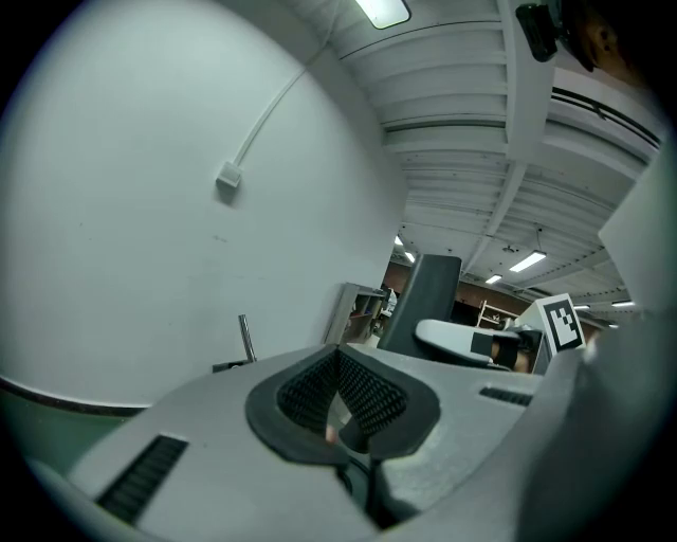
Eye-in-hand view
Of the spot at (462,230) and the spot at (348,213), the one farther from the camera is the spot at (462,230).
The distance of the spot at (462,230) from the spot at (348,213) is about 3.030m.
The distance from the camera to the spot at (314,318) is 1.255m.
